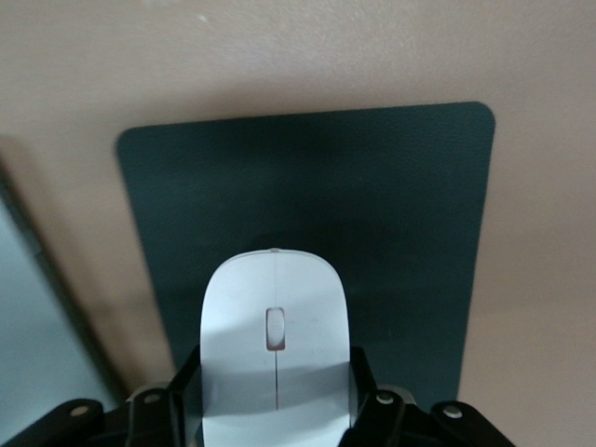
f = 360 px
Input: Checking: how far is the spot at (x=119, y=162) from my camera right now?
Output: 15.3 cm
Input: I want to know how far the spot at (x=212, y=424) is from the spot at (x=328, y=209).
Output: 9.8 cm
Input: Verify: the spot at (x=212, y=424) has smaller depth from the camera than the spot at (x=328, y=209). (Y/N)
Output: Y
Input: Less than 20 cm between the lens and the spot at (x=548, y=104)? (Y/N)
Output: Y
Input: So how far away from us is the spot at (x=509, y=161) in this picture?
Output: 16.3 cm
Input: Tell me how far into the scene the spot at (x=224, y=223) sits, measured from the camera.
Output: 16.6 cm
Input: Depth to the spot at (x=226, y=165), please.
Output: 15.6 cm
